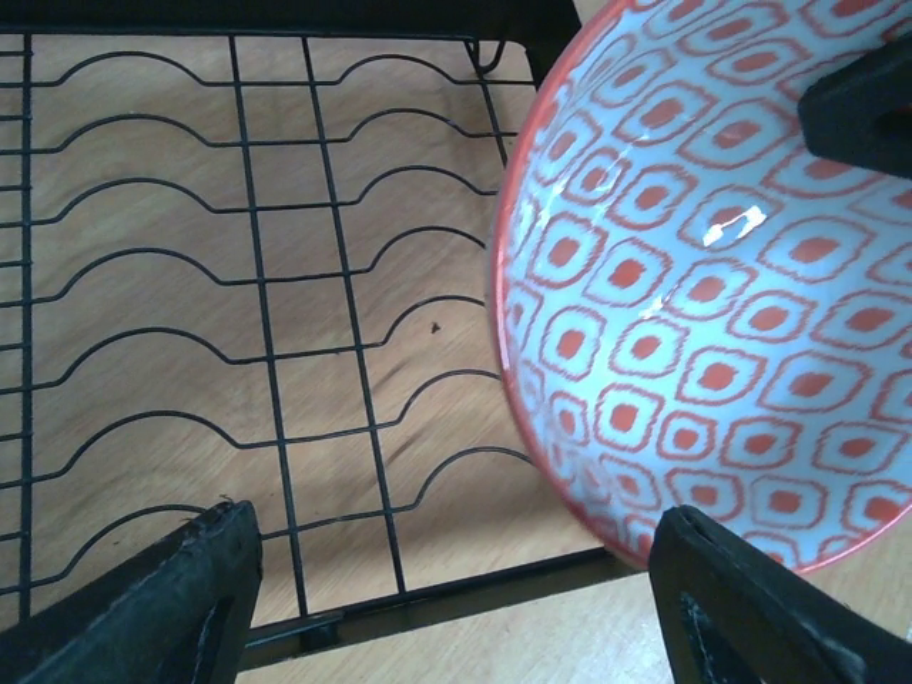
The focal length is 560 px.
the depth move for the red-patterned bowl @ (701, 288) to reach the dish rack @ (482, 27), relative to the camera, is farther
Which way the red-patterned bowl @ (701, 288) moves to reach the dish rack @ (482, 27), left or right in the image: left.
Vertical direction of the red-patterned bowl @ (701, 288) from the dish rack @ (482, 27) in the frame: down
